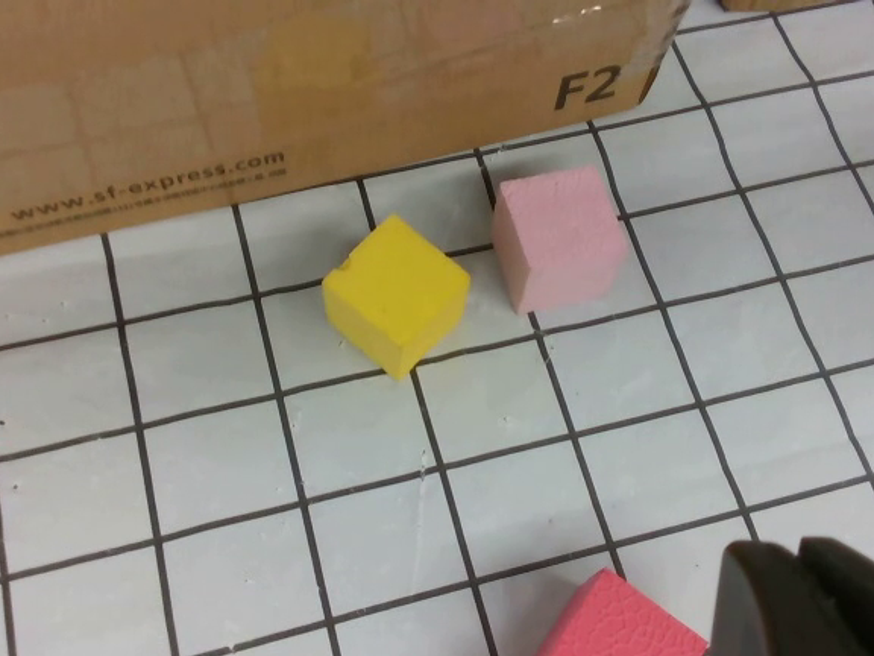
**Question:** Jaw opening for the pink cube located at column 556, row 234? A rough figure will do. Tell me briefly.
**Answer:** The pink cube located at column 556, row 234 is approximately 5cm in width.

